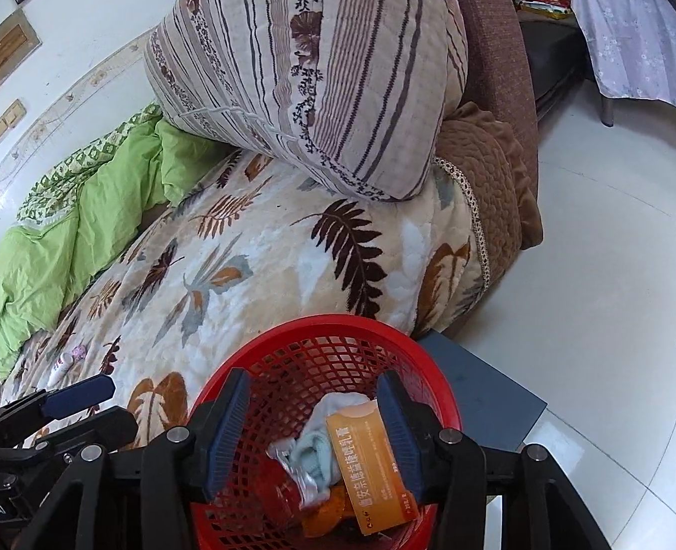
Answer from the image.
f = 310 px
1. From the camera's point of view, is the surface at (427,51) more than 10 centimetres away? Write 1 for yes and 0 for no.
1
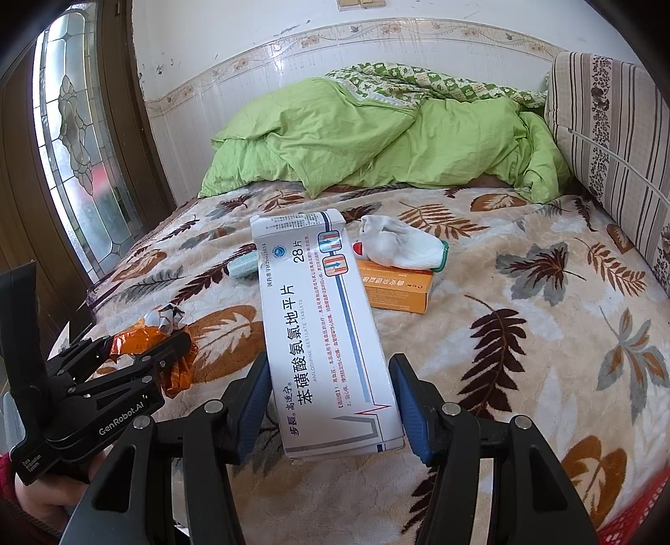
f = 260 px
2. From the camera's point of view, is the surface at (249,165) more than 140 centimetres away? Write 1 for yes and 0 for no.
0
